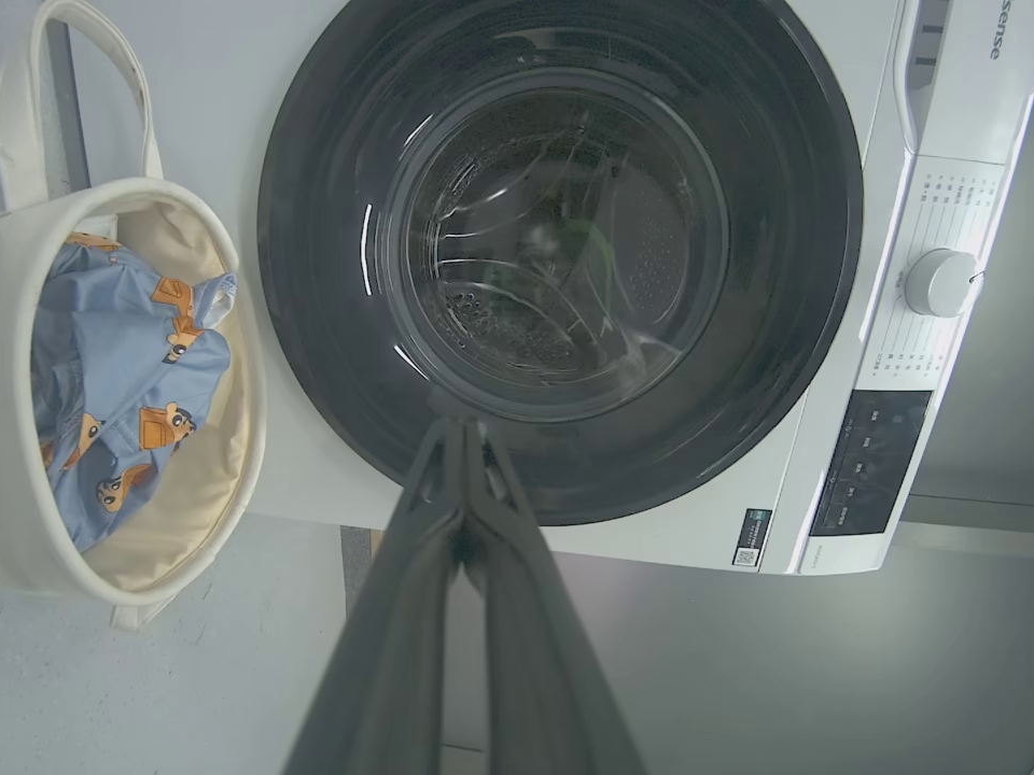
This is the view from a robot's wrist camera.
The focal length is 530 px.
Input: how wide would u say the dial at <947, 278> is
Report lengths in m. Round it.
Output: ~0.06 metres
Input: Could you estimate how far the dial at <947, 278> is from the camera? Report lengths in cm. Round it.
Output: ~44 centimetres
